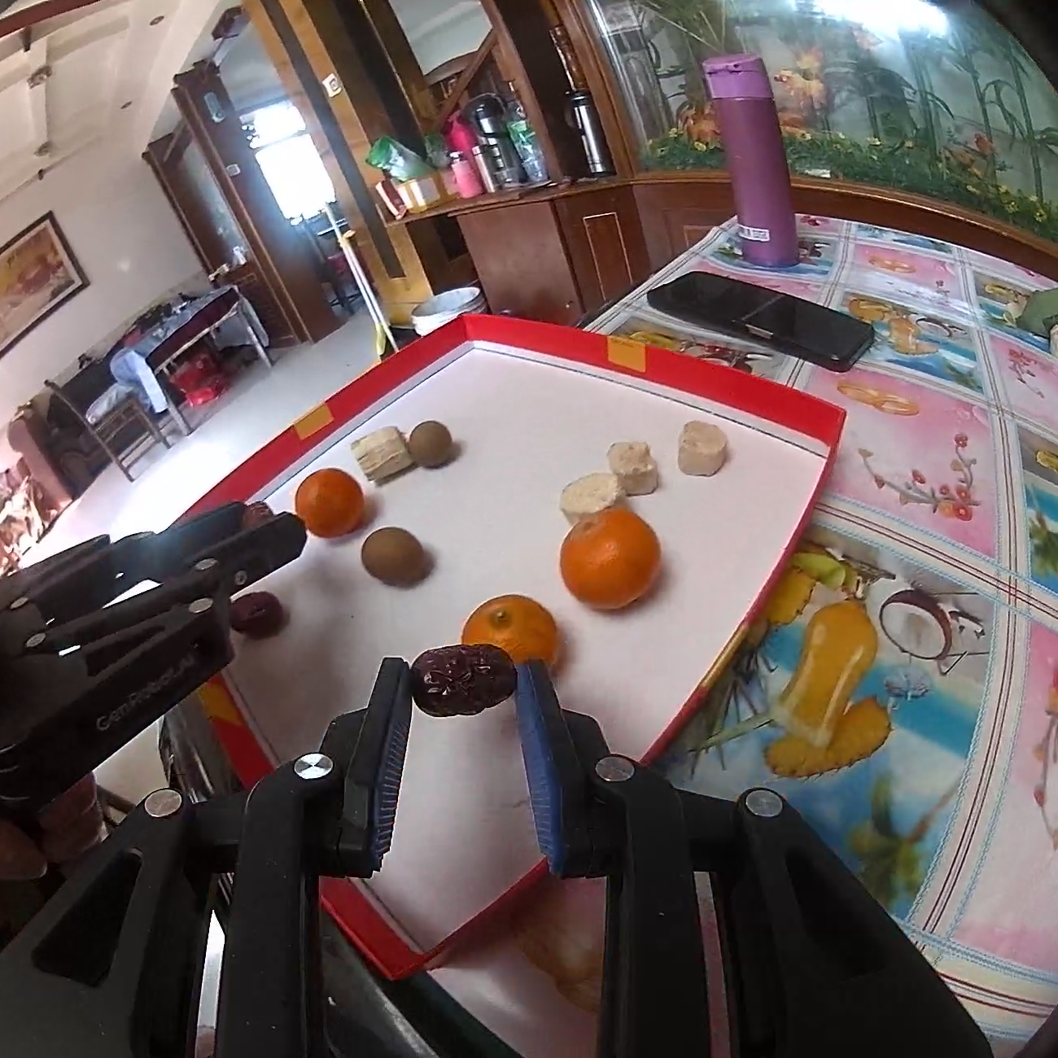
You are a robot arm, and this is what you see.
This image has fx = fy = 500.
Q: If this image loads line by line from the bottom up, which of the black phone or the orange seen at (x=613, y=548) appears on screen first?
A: The orange
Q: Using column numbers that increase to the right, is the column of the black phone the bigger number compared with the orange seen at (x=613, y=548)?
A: Yes
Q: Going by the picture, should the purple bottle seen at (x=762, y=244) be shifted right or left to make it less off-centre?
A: Left
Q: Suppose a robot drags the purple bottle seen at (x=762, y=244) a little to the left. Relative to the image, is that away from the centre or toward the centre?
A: Toward the centre
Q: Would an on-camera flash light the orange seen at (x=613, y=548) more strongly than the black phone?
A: Yes
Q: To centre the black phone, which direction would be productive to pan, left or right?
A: Right
